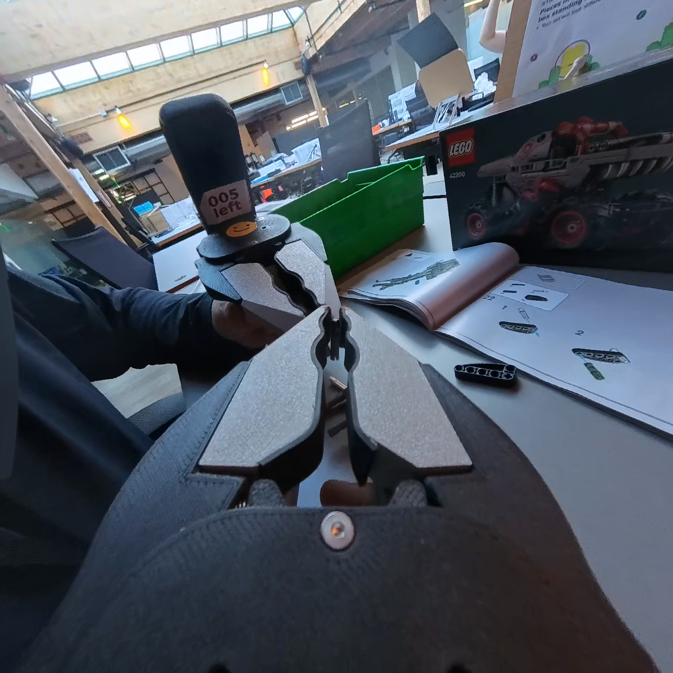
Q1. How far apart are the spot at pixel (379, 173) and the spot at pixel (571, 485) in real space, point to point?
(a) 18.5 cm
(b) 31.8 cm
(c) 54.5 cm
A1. c

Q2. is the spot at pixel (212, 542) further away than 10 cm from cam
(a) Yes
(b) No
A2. b

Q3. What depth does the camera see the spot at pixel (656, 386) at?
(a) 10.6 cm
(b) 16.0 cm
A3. b

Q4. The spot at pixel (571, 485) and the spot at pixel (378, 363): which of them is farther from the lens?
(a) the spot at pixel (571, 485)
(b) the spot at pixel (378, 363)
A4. a

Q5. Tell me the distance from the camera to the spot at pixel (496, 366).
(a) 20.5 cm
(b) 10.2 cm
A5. a

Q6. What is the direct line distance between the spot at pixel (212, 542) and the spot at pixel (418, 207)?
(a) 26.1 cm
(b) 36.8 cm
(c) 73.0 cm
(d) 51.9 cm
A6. d

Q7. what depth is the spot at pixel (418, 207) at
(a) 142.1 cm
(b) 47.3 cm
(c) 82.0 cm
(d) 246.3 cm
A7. b

